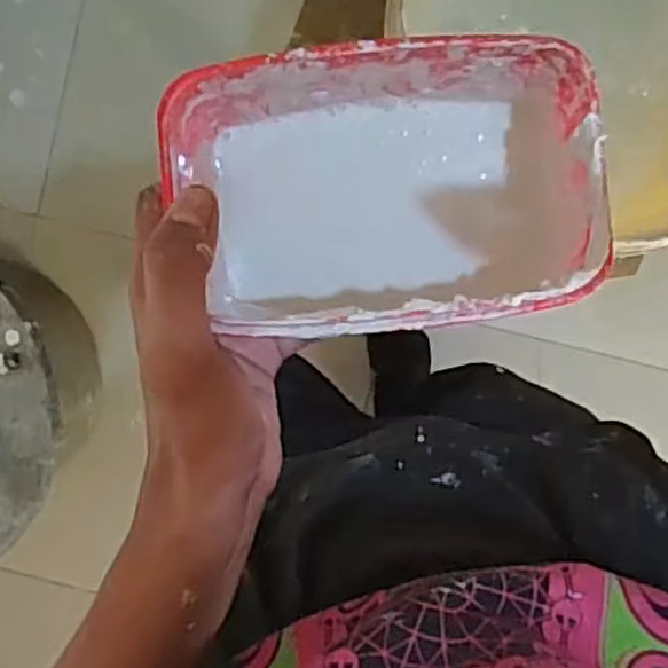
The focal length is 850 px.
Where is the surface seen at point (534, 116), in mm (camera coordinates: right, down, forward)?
(83, -90, 348)

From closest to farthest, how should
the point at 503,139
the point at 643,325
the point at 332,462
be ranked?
the point at 503,139 → the point at 332,462 → the point at 643,325

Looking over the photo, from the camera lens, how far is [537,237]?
36.3cm

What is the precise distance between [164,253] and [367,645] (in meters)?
0.155

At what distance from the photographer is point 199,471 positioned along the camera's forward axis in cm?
31.8

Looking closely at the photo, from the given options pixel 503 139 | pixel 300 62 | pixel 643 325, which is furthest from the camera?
pixel 643 325

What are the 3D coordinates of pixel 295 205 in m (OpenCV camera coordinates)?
(-0.017, -0.056, 0.370)

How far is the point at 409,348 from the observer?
135.9 cm

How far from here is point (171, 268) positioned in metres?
0.286

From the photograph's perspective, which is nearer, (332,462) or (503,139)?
(503,139)

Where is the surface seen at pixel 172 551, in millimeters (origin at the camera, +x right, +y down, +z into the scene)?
(-60, 81, 323)

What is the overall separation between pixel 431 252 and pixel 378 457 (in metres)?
0.162

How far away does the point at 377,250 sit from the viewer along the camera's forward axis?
14.68 inches

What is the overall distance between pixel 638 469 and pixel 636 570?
0.266 feet

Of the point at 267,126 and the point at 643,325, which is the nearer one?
the point at 267,126

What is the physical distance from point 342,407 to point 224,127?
675mm

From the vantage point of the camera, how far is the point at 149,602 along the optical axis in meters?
0.326

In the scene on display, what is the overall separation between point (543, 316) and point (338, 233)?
42.72 inches

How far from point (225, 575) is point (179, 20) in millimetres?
1276

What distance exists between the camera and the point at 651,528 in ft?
1.360

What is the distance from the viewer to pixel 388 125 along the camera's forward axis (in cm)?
36.1

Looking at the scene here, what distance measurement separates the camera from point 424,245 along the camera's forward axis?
14.63 inches
